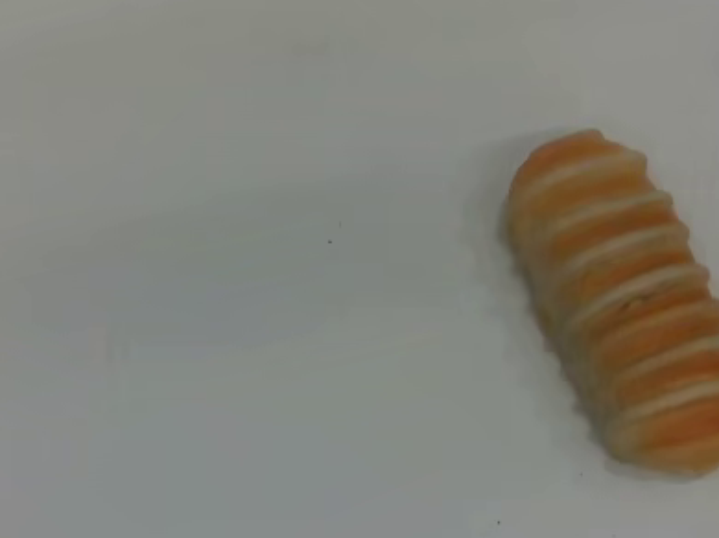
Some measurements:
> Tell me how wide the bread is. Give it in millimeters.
65 mm.
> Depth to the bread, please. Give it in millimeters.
430 mm.
